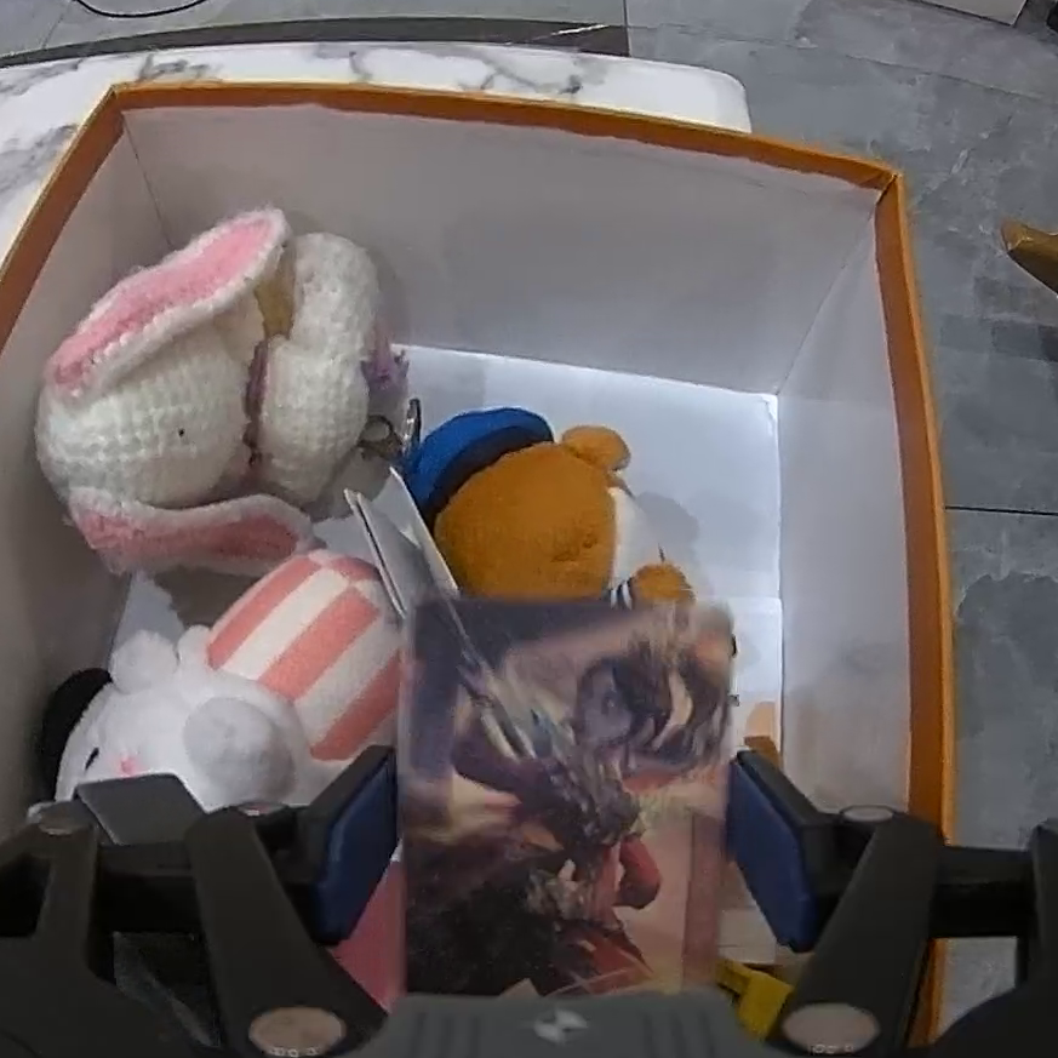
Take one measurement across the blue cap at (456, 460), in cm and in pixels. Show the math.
True span ≈ 3.8 cm
Endpoints: (412, 493), (526, 410)
Apparent span = √((526 - 412)² + (493 - 410)²) = 141 px
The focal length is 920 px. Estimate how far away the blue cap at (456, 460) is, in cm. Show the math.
Distance = focal length · true span / apparent span = 920 · 3.8 / 141 = 24.8 cm
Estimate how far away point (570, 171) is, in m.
0.226
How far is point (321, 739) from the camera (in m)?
0.201
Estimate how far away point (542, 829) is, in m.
0.123
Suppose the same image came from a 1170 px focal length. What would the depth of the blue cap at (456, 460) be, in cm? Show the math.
Distance = focal length · true span / apparent span = 1170 · 3.8 / 141 = 31.5 cm
